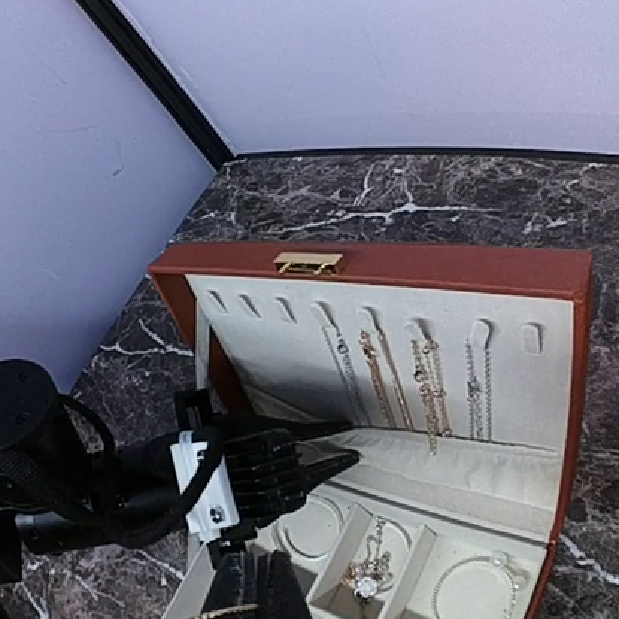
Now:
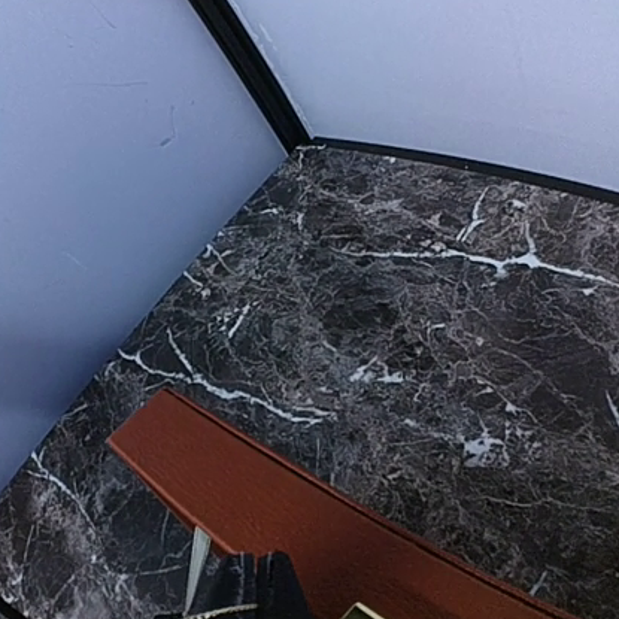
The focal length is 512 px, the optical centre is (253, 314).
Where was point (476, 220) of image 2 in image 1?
[367, 188]
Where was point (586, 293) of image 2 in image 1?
[454, 220]
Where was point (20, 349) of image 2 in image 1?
[17, 357]
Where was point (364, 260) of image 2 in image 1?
[286, 235]
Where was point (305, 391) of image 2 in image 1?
hidden
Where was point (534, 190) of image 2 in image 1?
[409, 158]
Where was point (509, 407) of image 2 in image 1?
hidden
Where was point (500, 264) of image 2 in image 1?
[387, 215]
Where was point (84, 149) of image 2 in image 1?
[53, 184]
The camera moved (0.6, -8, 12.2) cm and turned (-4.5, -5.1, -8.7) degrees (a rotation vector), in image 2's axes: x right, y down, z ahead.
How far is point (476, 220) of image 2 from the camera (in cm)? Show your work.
In image 1: (367, 188)
Lens distortion: too large to triangulate
Depth ≈ 42.4 cm
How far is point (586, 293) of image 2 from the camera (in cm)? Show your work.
In image 1: (454, 220)
Lens distortion: too large to triangulate
Depth ≈ 32.8 cm
